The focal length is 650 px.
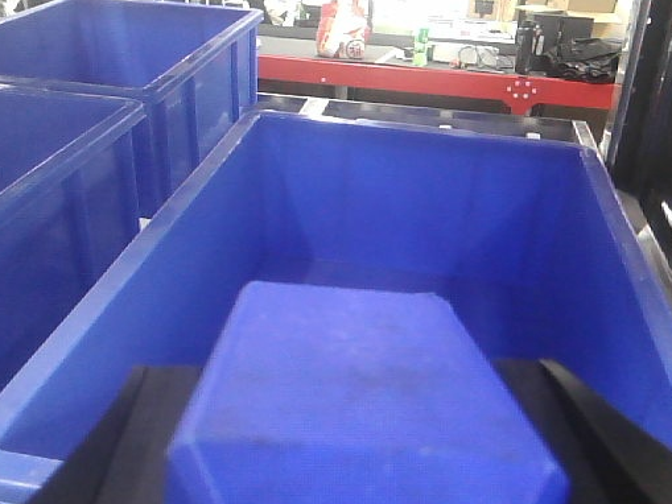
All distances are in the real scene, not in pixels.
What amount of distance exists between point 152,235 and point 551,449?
408 millimetres

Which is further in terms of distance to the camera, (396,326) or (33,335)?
(33,335)

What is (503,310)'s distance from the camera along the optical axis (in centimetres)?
67.3

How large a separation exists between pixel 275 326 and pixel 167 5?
1170mm

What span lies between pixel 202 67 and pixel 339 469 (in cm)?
86.0

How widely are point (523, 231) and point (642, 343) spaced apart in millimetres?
293

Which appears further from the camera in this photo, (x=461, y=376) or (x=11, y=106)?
(x=11, y=106)

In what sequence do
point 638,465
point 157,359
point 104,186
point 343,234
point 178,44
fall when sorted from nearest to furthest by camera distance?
point 638,465
point 157,359
point 104,186
point 343,234
point 178,44

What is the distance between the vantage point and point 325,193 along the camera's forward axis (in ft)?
2.312

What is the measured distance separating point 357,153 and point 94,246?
0.909 ft

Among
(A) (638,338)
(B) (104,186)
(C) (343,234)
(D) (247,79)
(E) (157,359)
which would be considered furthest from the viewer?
(D) (247,79)

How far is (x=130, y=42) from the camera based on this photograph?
1.164m

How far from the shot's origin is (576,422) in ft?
0.306

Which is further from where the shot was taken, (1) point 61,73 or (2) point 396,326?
(1) point 61,73

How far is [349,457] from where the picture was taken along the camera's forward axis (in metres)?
0.068

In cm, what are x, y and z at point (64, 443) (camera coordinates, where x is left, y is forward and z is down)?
(14.6, 35.8, 10.3)

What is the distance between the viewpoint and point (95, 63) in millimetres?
1181

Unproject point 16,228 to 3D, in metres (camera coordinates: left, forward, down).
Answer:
(0.247, 0.510, -0.018)

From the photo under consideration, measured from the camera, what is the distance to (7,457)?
296mm

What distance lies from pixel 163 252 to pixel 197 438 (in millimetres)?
409

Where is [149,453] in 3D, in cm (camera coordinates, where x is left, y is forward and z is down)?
(2.3, 8.4, 2.5)

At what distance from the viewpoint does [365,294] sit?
110 mm

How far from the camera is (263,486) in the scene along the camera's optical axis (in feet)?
0.211
